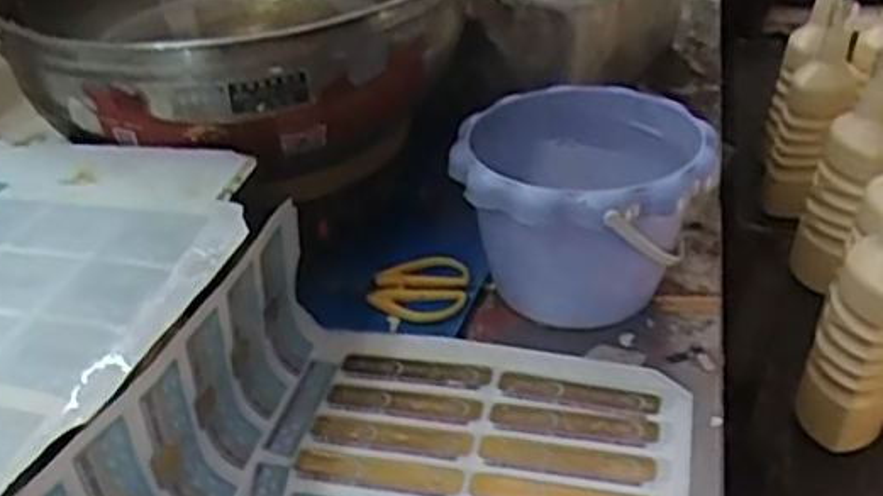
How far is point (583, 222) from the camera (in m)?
0.561
